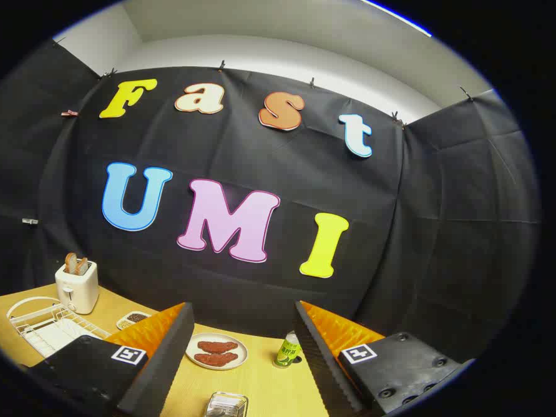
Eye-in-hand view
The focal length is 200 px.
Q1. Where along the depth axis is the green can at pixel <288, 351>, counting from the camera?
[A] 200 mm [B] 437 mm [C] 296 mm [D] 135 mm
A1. [B] 437 mm

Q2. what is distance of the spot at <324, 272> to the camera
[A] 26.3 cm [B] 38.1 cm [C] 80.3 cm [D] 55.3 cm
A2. [C] 80.3 cm

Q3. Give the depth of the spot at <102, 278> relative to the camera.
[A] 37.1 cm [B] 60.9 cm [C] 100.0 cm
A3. [B] 60.9 cm

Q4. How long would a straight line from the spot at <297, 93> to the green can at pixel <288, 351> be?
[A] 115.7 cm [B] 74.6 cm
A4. [A] 115.7 cm

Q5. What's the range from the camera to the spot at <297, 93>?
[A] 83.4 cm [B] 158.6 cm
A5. [A] 83.4 cm

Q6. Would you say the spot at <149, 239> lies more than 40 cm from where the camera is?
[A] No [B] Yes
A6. [B] Yes

